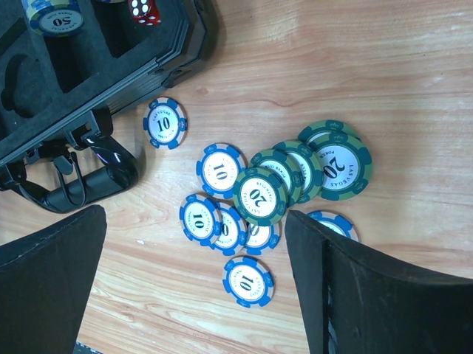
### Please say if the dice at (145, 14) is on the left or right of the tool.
Looks like left.

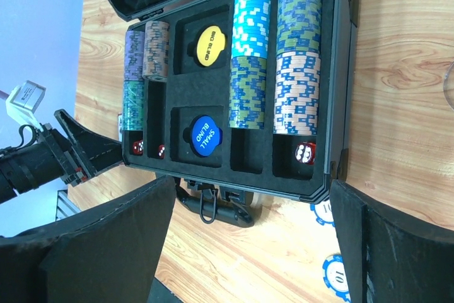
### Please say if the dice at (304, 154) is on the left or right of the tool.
Looks like right.

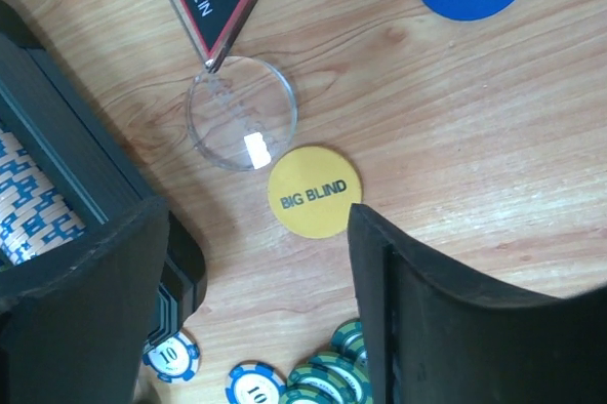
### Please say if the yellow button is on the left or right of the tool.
Looks like right.

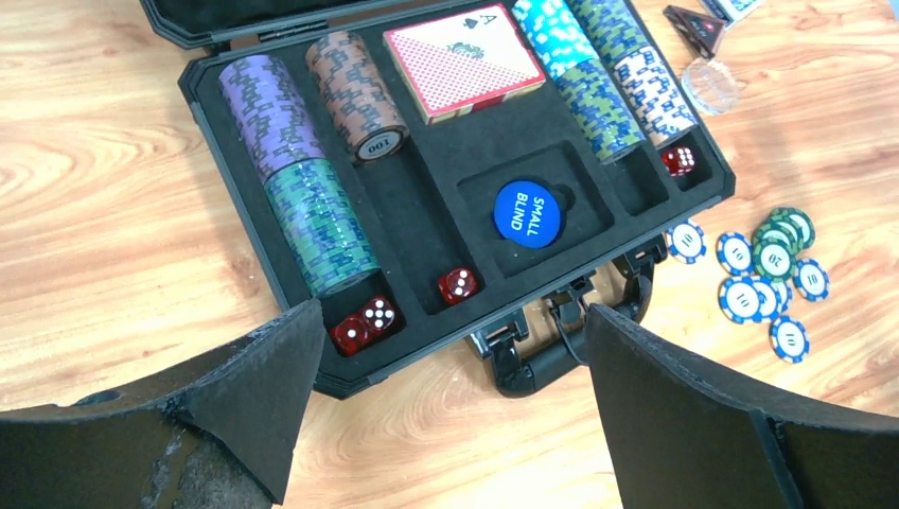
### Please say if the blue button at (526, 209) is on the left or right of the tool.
Looks like right.

